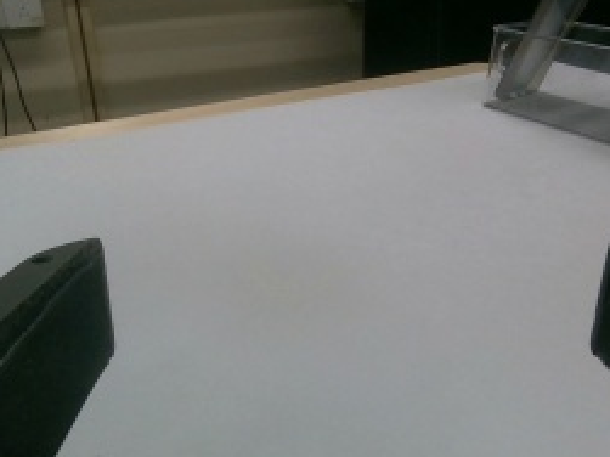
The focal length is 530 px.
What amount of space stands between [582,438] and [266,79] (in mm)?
1734

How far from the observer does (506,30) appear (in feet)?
1.527

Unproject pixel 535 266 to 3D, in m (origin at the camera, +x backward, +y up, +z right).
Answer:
(-0.272, -0.019, 0.119)

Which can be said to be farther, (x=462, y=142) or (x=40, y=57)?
(x=40, y=57)

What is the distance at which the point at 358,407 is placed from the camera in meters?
0.190

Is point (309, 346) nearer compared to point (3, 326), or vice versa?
point (3, 326)

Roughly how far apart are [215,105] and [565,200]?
0.363 m

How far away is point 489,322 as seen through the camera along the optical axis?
0.233 m

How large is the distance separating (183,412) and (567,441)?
13.2cm

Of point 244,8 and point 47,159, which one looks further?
point 244,8

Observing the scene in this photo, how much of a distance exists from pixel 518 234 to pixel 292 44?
5.362 ft

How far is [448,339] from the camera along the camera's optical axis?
0.223 meters

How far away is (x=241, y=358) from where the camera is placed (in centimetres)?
20.9

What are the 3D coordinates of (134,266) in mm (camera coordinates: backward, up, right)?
(-262, -19, -85)

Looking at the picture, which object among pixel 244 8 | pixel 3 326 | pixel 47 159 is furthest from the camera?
pixel 244 8

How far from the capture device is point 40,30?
1.317 m

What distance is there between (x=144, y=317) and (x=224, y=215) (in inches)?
3.82

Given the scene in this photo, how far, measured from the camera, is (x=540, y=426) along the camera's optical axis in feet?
0.605

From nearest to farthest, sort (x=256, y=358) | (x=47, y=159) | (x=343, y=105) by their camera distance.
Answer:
1. (x=256, y=358)
2. (x=47, y=159)
3. (x=343, y=105)

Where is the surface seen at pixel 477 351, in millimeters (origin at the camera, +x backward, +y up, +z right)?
(-216, -50, 71)

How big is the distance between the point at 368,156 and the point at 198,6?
1349 millimetres

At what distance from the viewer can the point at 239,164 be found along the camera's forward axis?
0.374 m

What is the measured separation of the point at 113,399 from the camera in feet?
0.620
